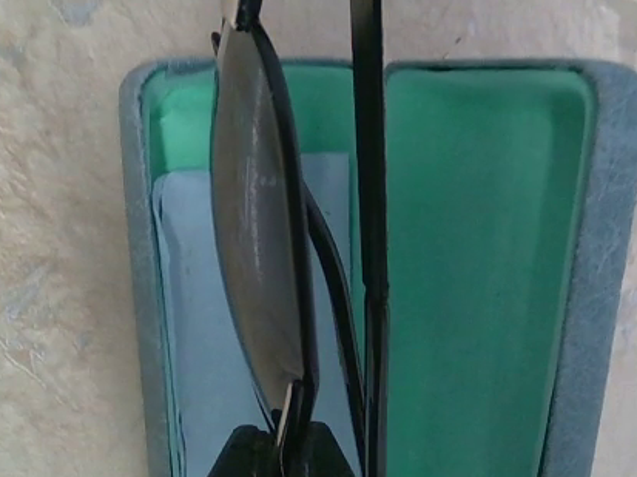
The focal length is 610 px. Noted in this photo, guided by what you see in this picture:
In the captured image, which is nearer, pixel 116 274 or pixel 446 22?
pixel 116 274

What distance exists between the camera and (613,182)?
0.379ft

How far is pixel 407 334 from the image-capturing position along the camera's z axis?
0.537 ft

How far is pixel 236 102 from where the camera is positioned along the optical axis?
0.087 m

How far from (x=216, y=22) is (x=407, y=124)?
0.181 feet

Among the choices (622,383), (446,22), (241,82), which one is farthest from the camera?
(622,383)

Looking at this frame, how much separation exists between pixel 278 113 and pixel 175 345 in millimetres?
99

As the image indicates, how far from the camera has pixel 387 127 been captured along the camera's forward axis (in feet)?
0.532

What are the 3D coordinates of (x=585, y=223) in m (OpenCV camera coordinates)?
(0.050, -0.003, 0.116)

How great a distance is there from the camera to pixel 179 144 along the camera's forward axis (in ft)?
0.498

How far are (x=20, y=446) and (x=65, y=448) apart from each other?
0.012m

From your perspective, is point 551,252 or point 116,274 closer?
point 551,252

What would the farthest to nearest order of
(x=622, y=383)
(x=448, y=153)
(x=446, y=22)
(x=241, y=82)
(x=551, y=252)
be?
1. (x=622, y=383)
2. (x=446, y=22)
3. (x=448, y=153)
4. (x=551, y=252)
5. (x=241, y=82)

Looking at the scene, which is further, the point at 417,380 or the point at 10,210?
the point at 417,380

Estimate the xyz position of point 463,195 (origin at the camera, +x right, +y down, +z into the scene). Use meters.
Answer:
(0.033, -0.010, 0.140)

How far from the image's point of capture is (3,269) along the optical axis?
138 mm

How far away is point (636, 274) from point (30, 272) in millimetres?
265

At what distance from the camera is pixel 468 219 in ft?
0.458

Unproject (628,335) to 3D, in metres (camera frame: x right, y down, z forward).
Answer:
(0.150, 0.047, 0.302)

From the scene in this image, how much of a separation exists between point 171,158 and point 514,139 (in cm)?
8.1

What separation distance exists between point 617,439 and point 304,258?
29.8cm

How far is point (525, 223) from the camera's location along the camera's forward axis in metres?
0.126

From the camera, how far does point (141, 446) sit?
0.553 feet
